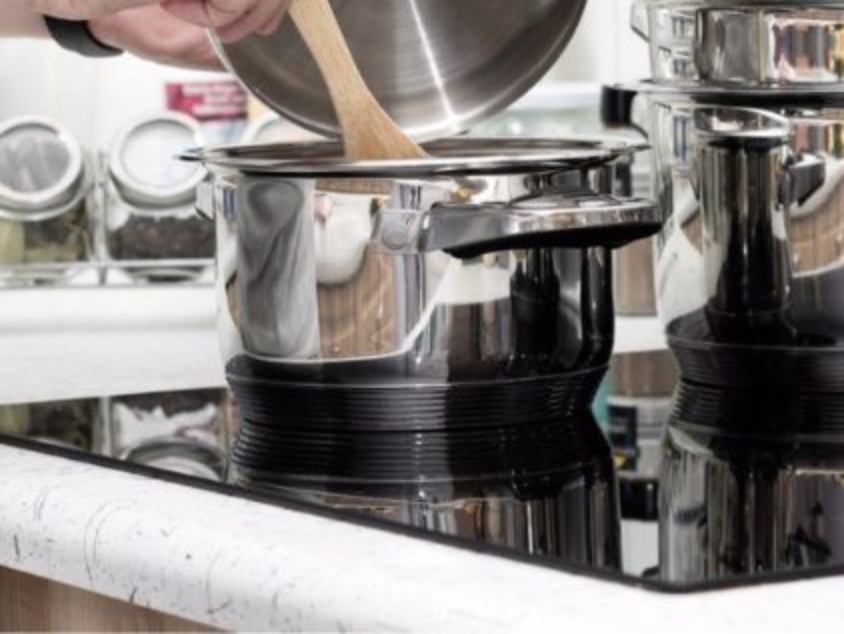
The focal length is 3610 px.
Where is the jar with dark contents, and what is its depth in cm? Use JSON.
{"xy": [157, 201], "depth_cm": 212.5}
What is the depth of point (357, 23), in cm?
177.5
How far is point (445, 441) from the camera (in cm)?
159.3
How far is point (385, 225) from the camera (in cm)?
157.0
